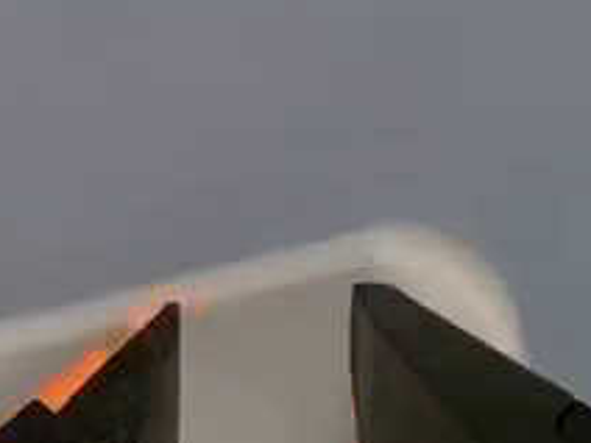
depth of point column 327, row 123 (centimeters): 21.2
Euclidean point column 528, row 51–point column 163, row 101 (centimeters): 8.4
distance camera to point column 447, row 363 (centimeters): 8.7
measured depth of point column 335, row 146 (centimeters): 21.3
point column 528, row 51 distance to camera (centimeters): 21.1
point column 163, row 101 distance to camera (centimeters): 21.1
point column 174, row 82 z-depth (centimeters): 21.1
